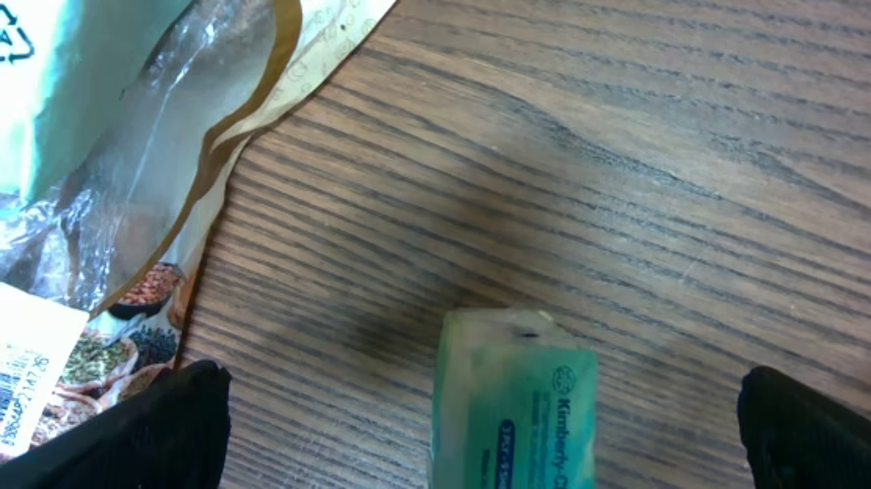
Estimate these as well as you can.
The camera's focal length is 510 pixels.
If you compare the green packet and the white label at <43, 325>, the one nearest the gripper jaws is the green packet.
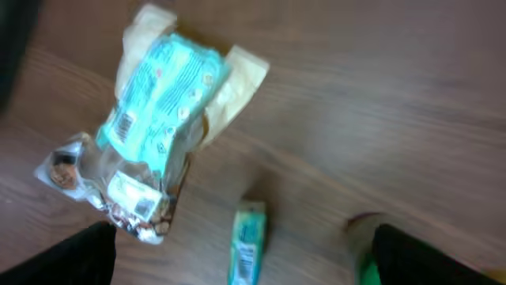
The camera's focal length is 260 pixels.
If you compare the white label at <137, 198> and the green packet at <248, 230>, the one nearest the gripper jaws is the green packet.
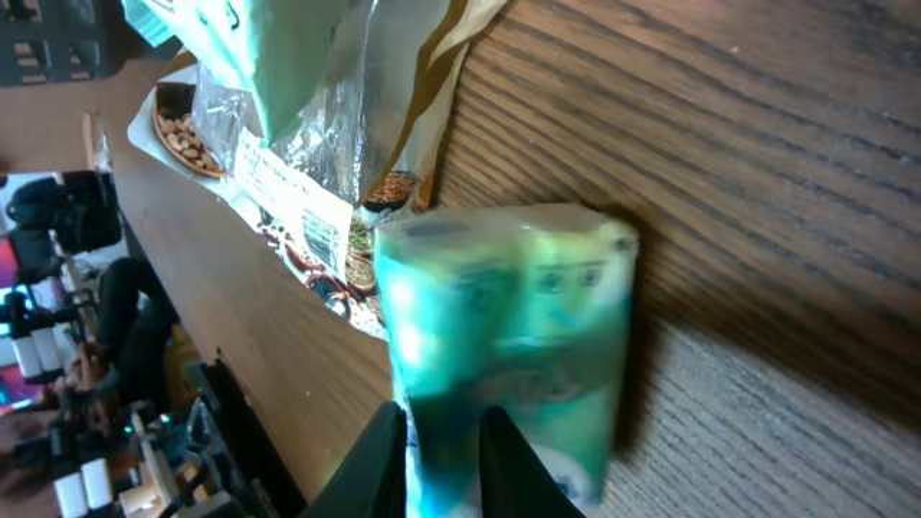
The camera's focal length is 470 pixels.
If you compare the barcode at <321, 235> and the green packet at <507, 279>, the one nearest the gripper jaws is the green packet.
